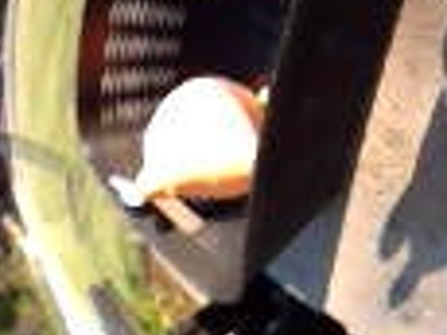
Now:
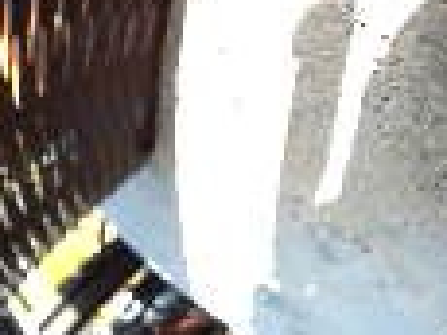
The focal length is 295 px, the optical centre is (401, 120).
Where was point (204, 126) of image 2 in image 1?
[373, 178]
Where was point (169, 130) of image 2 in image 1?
[348, 182]
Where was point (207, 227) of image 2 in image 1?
[361, 238]
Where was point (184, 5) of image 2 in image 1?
[367, 123]
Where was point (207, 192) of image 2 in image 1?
[367, 215]
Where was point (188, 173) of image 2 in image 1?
[356, 205]
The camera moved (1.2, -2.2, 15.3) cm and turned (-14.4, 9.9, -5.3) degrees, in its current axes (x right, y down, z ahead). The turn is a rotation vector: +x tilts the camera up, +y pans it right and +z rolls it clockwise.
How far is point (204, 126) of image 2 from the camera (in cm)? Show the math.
Match in image 1: (373, 178)
Lens distortion: too large to triangulate
Depth by eye: about 11.5 cm
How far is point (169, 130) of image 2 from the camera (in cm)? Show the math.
Match in image 1: (348, 182)
Lens distortion: too large to triangulate
Depth by eye: about 12.2 cm
